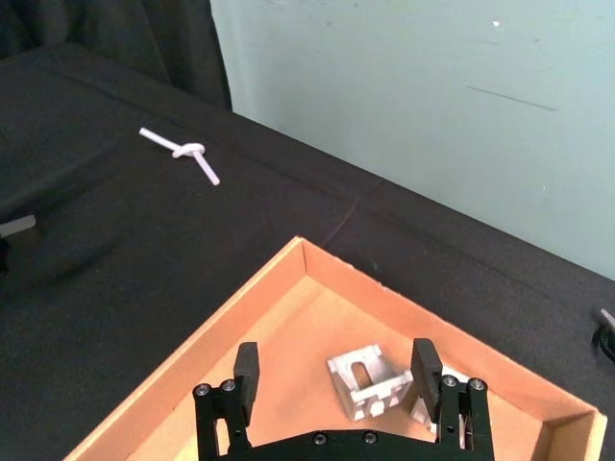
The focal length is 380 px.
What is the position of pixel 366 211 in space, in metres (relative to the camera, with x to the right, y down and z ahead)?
(0.053, -0.017, 0.336)

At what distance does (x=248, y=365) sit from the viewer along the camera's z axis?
148 mm

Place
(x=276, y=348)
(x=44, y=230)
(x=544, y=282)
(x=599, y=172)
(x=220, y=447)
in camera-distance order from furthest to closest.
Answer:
1. (x=599, y=172)
2. (x=44, y=230)
3. (x=544, y=282)
4. (x=276, y=348)
5. (x=220, y=447)

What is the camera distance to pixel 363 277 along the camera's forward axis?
248 millimetres

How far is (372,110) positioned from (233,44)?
336 mm

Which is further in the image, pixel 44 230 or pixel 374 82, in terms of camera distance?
pixel 374 82

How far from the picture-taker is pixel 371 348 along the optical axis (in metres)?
0.247

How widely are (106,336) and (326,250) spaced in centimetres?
17.6

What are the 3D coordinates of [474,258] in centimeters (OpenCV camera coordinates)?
(13.3, 2.2, 30.0)

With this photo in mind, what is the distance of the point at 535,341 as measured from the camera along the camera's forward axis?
0.838 ft

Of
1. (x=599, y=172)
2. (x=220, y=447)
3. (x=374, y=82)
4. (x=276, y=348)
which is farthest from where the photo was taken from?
(x=374, y=82)

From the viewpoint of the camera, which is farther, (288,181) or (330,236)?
(288,181)

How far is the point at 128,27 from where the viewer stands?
25.43 inches

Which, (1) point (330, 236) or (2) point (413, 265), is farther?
(1) point (330, 236)

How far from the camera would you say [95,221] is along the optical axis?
1.118 ft

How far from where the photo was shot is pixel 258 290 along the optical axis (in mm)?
254

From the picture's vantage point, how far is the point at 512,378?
0.706 feet

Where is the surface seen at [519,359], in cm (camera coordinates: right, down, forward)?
(14.1, 8.5, 24.8)

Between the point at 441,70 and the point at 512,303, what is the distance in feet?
1.347

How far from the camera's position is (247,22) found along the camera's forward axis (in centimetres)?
72.6

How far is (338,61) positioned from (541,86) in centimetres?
32.1

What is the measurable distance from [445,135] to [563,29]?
0.213 metres

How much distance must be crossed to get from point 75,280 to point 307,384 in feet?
0.666
